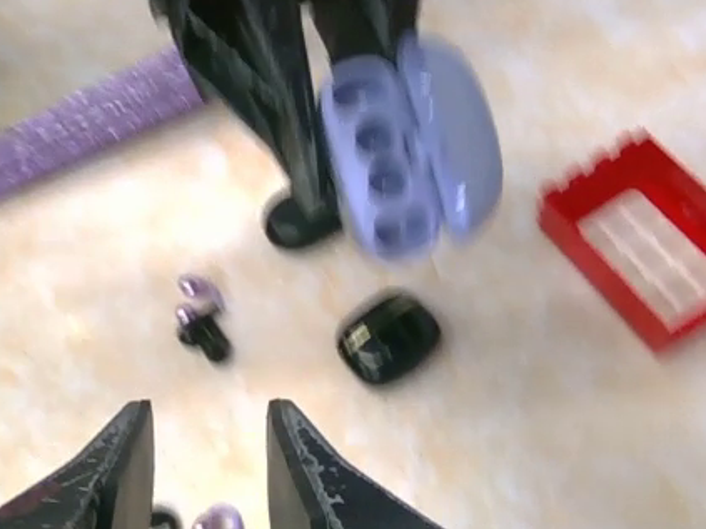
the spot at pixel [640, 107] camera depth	459 mm
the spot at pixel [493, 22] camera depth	499 mm
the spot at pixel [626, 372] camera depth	395 mm
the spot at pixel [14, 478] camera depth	403 mm
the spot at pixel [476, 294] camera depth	422 mm
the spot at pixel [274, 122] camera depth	250 mm
